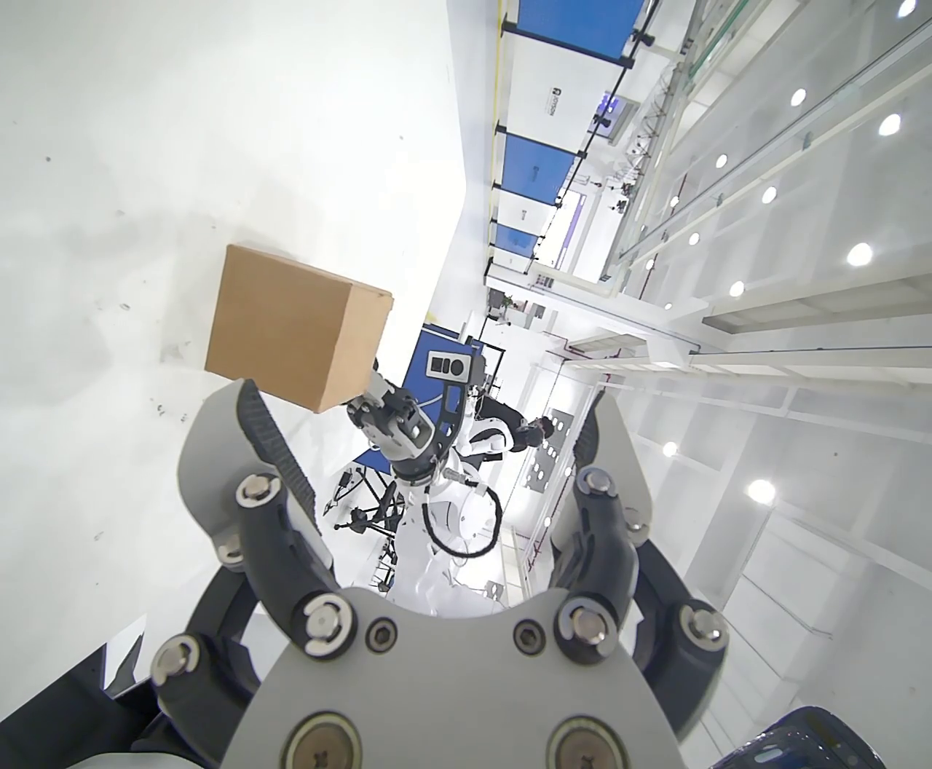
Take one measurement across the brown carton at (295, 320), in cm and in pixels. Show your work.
Real span ≈ 8.0 cm
Edges: (271, 394), (313, 268)
Apparent span = √((313 − 271)² + (394 − 268)²) = 133 px
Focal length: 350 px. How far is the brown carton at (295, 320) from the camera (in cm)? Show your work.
Distance = focal length × real span / apparent span = 350 × 8.0 / 133 = 21.1 cm
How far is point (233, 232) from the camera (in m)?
0.203
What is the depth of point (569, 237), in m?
6.841
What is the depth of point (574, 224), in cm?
677.3
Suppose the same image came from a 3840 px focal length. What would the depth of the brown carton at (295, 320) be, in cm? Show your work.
Distance = focal length × real span / apparent span = 3840 × 8.0 / 133 = 231.0 cm
